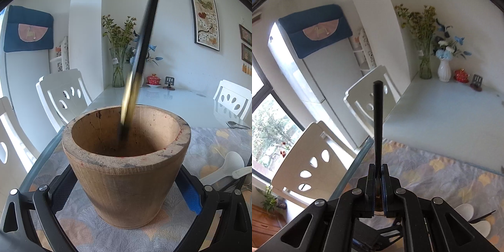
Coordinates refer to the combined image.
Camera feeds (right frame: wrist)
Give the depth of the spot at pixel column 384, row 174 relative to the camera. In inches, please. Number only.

3.9

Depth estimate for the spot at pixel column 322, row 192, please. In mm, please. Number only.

433

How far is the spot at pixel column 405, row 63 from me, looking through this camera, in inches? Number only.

25.9

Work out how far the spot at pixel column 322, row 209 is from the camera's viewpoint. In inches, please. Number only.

2.1

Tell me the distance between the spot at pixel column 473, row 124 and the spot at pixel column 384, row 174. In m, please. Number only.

0.513

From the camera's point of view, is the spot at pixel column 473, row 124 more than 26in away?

No.

